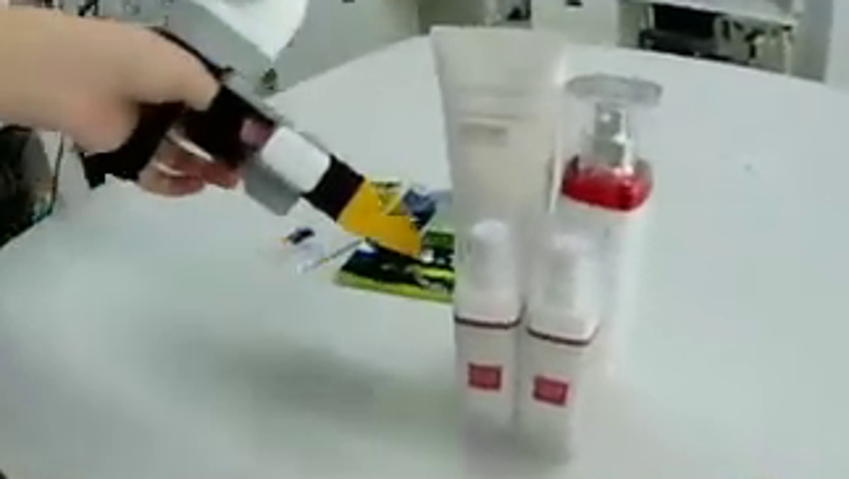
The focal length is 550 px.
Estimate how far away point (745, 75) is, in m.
0.873
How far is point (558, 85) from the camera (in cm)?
22.0
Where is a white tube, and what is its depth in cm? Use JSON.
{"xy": [500, 75], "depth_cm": 22.4}
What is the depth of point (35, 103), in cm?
20.6
